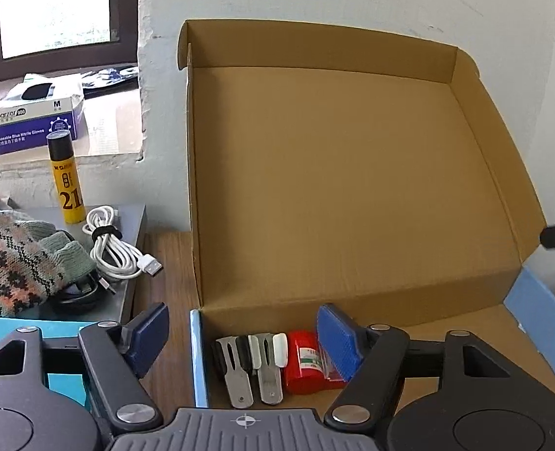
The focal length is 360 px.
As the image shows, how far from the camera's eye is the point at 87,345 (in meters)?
0.084

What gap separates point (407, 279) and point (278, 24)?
27.0 cm

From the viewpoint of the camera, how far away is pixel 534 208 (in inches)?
11.83

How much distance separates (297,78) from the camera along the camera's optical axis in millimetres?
358

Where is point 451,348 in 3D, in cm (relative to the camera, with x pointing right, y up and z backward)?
(4.6, -3.2, -8.5)

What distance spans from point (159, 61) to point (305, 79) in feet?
0.507

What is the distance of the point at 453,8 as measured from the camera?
0.357 metres

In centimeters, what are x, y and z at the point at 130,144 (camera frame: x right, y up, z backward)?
(-18.0, 10.0, -41.9)

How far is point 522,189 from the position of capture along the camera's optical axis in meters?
0.314

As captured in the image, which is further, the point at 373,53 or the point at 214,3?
the point at 373,53

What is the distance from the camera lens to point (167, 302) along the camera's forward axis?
32.1 centimetres

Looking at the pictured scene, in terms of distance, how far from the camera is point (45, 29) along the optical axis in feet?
3.207

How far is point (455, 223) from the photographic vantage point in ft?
1.056

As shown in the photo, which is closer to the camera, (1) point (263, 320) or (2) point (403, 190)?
(1) point (263, 320)

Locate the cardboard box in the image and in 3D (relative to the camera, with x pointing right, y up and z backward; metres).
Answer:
[346,193], at (0.060, 0.027, -0.312)

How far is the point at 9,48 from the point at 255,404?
144.2cm

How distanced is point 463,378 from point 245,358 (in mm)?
206

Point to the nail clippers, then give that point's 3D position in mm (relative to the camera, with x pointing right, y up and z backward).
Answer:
[248,361], at (-19, -98, -252)

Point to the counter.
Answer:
[170, 270]
